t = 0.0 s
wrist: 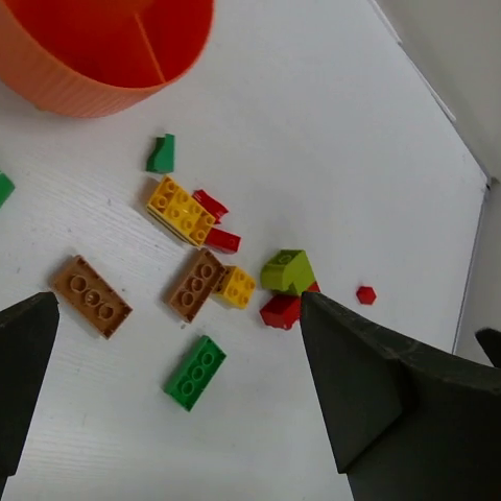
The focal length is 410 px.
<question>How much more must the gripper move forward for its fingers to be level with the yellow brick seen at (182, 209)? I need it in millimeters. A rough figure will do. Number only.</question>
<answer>170</answer>
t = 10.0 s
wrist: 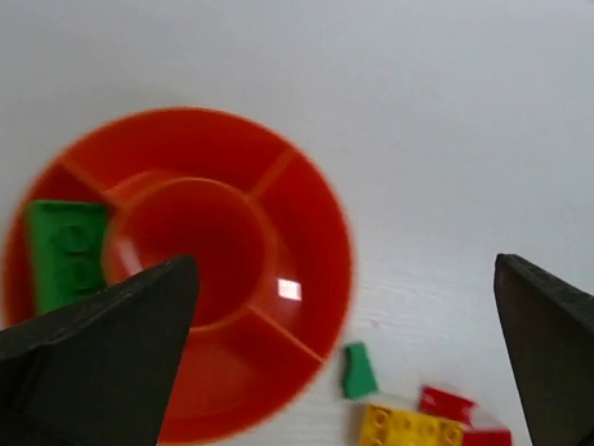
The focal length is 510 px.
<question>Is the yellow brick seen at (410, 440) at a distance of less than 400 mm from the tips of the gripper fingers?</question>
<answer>Yes</answer>
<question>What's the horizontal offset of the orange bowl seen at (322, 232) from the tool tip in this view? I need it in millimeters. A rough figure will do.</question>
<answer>left: 13</answer>
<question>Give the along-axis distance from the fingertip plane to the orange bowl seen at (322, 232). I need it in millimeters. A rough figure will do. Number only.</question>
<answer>69</answer>
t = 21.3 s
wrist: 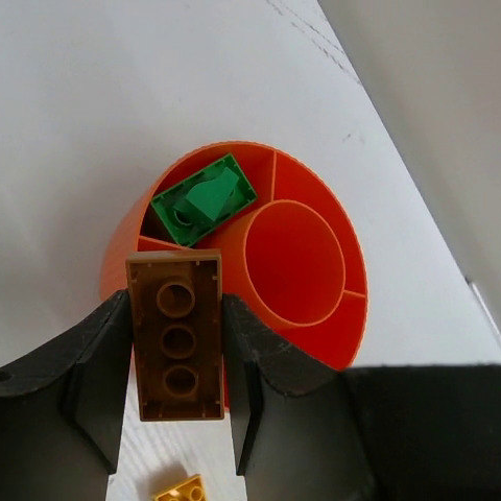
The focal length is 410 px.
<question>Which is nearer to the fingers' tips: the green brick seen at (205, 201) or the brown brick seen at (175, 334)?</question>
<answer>brown brick</answer>
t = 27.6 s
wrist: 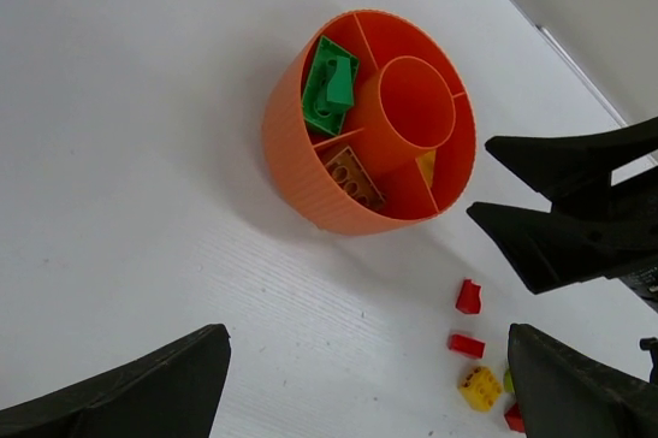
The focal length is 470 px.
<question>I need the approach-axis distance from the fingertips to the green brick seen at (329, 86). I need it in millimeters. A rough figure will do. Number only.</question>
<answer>196</answer>
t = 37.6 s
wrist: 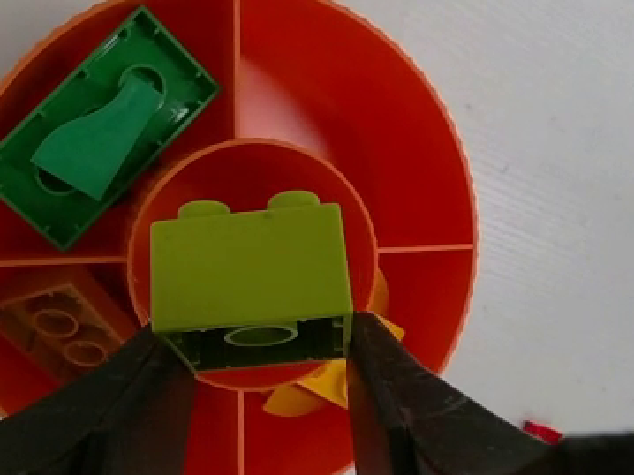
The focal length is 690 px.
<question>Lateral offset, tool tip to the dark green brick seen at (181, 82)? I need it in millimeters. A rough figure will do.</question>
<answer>left: 26</answer>
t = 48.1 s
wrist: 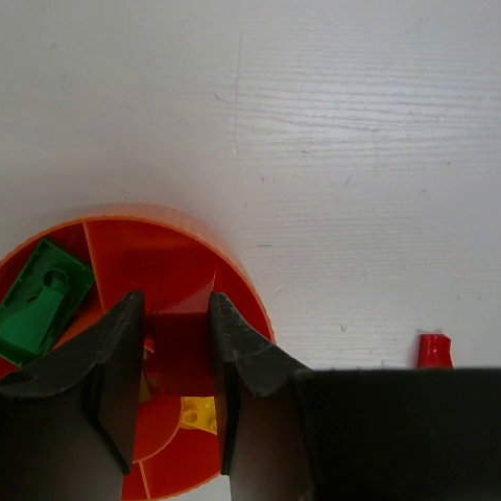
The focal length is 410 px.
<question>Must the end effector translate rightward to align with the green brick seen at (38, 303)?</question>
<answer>No</answer>
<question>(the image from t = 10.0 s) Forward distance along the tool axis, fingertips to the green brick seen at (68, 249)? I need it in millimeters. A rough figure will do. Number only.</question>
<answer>33</answer>
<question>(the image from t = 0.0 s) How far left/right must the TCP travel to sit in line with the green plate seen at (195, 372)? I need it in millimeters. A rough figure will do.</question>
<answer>right: 10</answer>
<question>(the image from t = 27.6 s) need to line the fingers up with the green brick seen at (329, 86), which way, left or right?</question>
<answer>left</answer>
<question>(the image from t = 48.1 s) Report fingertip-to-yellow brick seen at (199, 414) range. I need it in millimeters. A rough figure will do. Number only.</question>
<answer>91</answer>
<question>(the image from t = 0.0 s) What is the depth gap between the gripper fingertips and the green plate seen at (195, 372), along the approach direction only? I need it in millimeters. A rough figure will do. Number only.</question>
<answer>73</answer>
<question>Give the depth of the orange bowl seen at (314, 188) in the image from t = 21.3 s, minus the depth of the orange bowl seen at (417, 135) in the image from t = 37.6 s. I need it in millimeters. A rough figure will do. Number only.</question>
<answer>38</answer>
